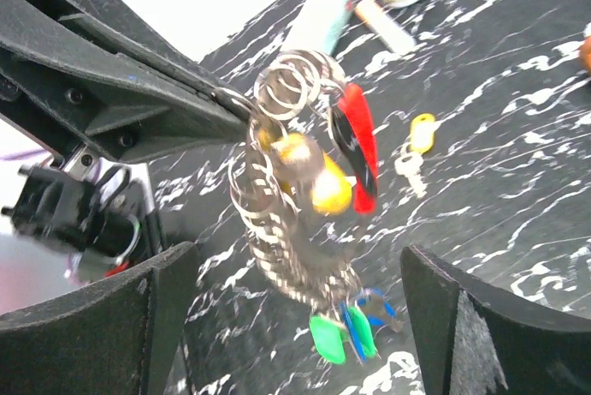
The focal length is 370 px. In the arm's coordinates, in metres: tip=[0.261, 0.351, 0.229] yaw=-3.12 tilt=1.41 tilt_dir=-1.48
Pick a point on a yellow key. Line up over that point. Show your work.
Yellow key: at (423, 122)
Spot straight below the gripper: (406, 337)
Error right in the image: about 0.051 m
Error up in the image: about 0.214 m
Image right, in the arm's axes = (cos(yaw), sin(yaw)) = (cos(-3.12), sin(-3.12)) = (-1.000, -0.022)
Image up, in the arm's axes = (-sin(yaw), cos(yaw)) = (0.022, -1.000)
Move = error right * image right + error up * image up = 0.051 * (-1.000, -0.022) + 0.214 * (0.022, -1.000) = (-0.046, -0.215) m
Goal = tip + move = (0.261, 0.351) + (-0.046, -0.215) = (0.215, 0.136) m
Length of the move = sqrt((-0.046)^2 + (-0.215)^2) = 0.220 m
Lined up before the move (within 0.02 m)? 0.220 >= 0.02, so no
